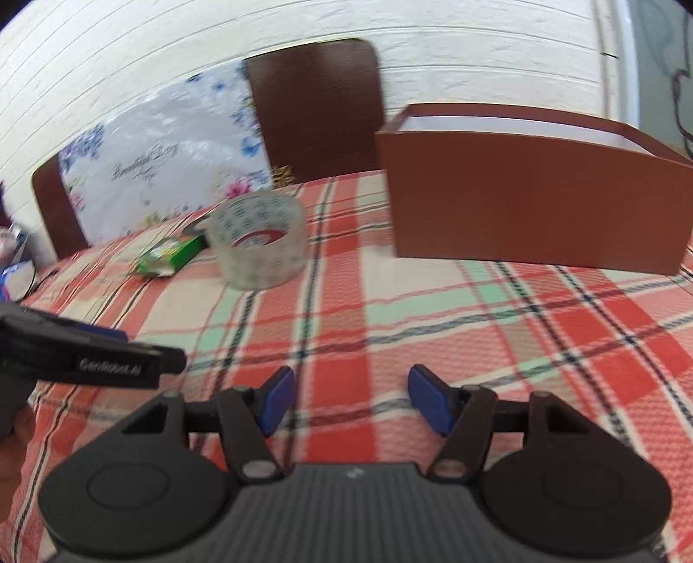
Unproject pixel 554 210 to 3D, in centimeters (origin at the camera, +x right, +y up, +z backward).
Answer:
(14.0, 6.2, -18.8)

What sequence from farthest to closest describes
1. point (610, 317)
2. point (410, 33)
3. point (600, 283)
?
point (410, 33), point (600, 283), point (610, 317)

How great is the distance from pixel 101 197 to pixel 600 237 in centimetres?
77.2

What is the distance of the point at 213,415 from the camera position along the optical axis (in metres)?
0.083

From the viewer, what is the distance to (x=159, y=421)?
0.074 metres

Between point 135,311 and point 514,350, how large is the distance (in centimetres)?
31.4

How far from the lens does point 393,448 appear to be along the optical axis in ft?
0.411

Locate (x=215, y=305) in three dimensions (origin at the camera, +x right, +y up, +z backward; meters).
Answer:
(-0.114, -0.005, -0.247)

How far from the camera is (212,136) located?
0.444 metres

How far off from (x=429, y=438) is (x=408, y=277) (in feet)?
0.433

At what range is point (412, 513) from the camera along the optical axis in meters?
0.044

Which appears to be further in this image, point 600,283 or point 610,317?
point 600,283

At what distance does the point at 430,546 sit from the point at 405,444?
0.092 metres

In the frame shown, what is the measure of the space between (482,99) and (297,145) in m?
0.323

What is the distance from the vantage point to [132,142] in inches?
16.83

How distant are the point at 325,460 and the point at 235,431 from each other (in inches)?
2.80

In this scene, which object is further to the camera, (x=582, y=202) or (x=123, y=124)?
(x=123, y=124)

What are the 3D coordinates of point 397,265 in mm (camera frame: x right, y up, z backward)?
(33, 26, -250)

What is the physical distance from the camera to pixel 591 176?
16.1 centimetres

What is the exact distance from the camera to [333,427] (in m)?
0.140

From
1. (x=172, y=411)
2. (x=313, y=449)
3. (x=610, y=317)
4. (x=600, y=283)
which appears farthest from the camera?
(x=600, y=283)

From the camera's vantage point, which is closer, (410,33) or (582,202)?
(582,202)

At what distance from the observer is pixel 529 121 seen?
28.5 cm
